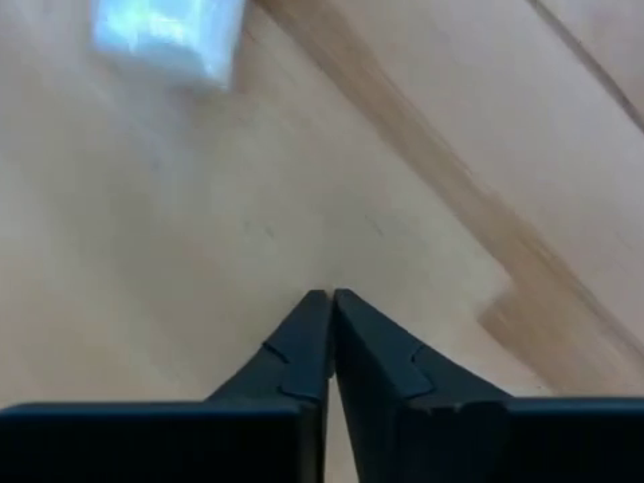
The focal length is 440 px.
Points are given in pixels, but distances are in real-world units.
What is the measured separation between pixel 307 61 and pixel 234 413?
85mm

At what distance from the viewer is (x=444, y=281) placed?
10.8cm

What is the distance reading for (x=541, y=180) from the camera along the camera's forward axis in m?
0.104

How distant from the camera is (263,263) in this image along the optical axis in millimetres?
107

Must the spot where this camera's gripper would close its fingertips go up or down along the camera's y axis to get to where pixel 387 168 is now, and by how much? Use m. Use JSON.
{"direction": "up", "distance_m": 0.035}

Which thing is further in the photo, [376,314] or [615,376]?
[615,376]

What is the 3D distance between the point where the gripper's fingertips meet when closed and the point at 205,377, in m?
0.039

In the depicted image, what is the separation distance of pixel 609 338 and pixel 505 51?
0.241 feet

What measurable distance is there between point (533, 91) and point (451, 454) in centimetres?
8.4

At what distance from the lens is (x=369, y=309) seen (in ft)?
0.308

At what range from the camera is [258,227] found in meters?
0.106

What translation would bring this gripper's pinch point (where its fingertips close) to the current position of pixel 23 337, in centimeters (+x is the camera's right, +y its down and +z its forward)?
(-8.3, 0.8, 0.1)

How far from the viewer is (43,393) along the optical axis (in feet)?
0.372

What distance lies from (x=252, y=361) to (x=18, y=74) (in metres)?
0.091

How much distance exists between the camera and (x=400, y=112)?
0.332ft

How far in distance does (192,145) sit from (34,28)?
4.6cm

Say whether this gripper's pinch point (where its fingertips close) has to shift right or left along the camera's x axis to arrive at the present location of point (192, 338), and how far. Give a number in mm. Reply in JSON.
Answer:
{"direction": "left", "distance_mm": 38}

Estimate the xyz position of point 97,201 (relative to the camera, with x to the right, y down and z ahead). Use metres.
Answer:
(-0.056, -0.010, 0.105)

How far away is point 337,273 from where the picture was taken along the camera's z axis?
10.8 centimetres

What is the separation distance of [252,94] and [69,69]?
0.146ft

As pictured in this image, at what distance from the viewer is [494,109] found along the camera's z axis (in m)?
0.101

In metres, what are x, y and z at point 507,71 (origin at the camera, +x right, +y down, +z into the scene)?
(0.042, -0.038, 0.100)

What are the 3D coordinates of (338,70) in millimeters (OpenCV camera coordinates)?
(4, -39, 100)
